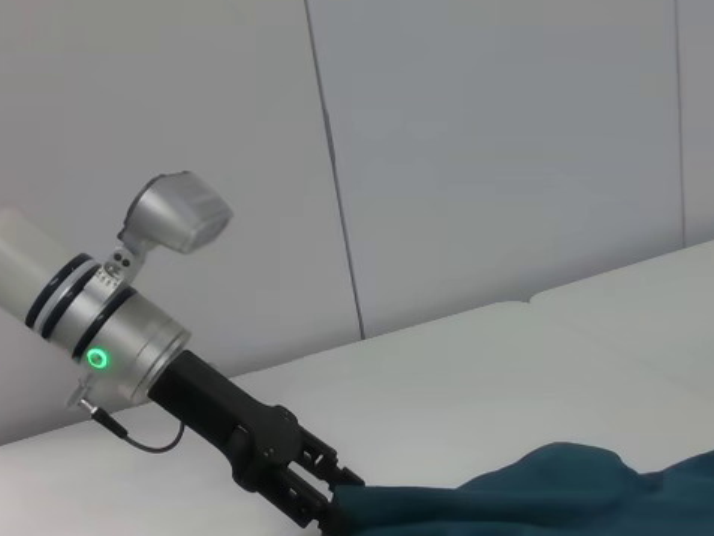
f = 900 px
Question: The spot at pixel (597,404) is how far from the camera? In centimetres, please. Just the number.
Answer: 70.1

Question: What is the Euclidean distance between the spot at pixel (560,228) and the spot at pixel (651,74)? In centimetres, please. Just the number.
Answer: 17.3

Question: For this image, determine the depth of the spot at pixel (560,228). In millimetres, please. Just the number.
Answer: 935

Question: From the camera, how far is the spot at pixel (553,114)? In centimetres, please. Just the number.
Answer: 88.5

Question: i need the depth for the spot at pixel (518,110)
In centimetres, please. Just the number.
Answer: 87.1

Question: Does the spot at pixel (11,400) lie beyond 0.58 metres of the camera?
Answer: yes

